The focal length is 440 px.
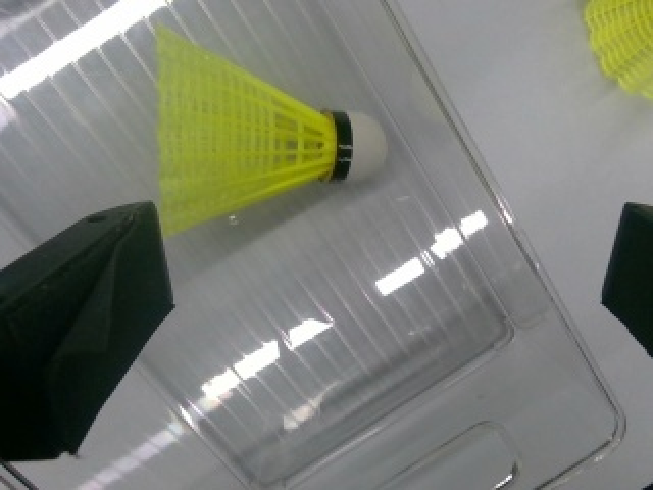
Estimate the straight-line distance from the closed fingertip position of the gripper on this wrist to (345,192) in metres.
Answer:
0.084

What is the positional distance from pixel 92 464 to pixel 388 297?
0.516 ft

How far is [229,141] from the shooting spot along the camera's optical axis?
0.458 ft

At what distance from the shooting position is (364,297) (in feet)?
0.658

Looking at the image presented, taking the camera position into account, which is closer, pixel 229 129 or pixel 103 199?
pixel 229 129

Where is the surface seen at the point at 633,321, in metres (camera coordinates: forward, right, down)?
(0.082, 0.061, 0.015)

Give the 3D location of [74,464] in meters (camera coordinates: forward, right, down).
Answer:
(0.214, -0.115, 0.101)

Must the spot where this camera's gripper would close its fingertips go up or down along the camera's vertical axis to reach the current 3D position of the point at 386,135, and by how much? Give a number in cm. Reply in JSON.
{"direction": "up", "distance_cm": 4.1}

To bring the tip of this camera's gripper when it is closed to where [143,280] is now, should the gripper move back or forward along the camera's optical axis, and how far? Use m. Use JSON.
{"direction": "back", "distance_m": 0.020}

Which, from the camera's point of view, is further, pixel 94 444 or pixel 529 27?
pixel 94 444

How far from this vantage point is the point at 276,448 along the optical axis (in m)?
0.217

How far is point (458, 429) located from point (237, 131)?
179mm

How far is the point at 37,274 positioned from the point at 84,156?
135 millimetres

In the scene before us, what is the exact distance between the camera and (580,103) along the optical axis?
183 mm

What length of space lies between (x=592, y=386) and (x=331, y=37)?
0.212m

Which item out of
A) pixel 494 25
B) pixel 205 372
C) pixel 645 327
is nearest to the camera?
pixel 645 327

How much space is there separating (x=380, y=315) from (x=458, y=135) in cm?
8.7

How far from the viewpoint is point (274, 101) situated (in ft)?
0.471

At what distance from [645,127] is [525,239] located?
0.242ft

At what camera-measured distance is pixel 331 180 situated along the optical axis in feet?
0.533

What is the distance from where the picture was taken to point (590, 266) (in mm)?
202

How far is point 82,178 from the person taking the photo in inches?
7.23

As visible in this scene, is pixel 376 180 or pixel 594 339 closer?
pixel 376 180

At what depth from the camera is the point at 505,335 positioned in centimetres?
20.9

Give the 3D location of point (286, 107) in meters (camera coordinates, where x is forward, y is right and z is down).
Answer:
(0.146, -0.013, -0.045)

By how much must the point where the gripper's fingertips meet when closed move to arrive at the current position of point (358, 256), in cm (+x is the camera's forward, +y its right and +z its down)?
(8.9, 0.0, 0.9)

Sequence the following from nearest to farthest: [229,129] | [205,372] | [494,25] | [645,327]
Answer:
[645,327] < [229,129] < [494,25] < [205,372]
